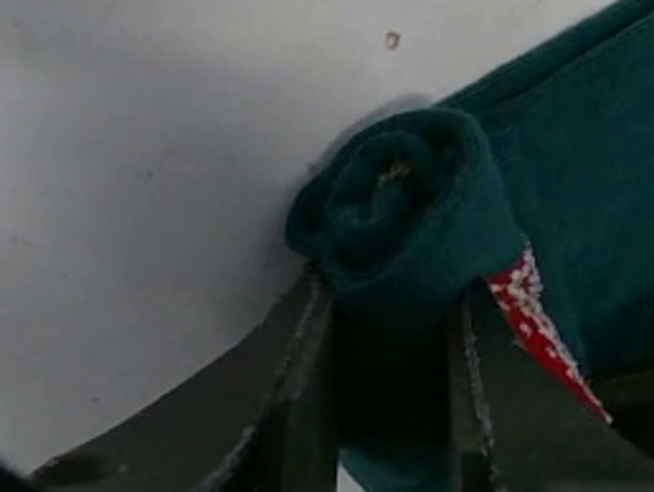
1. What's the distance from my viewpoint to the point at (x=57, y=292)?
A: 33 cm B: 51 cm C: 14 cm D: 22 cm
C: 14 cm
2. The point at (x=419, y=275) vs the point at (x=647, y=72), which is nearer the lens?
A: the point at (x=419, y=275) B: the point at (x=647, y=72)
A: the point at (x=419, y=275)
3. What's the camera depth reading for the point at (x=353, y=488)?
A: 10 cm B: 6 cm C: 19 cm D: 3 cm
C: 19 cm
4. As seen in the photo, which lies farther from the camera: the point at (x=602, y=440) or the point at (x=168, y=6)?
A: the point at (x=168, y=6) B: the point at (x=602, y=440)
A: the point at (x=168, y=6)
5. What's the camera's distance to the point at (x=437, y=214)?
A: 52 cm B: 14 cm C: 27 cm
B: 14 cm
6. what's the real distance the point at (x=419, y=275) to the point at (x=602, y=440)
A: 23 cm B: 9 cm C: 14 cm D: 6 cm
D: 6 cm
7. Length of the straight line joining the point at (x=168, y=6) and the point at (x=353, y=488)?
A: 2 cm B: 10 cm C: 5 cm D: 1 cm
B: 10 cm
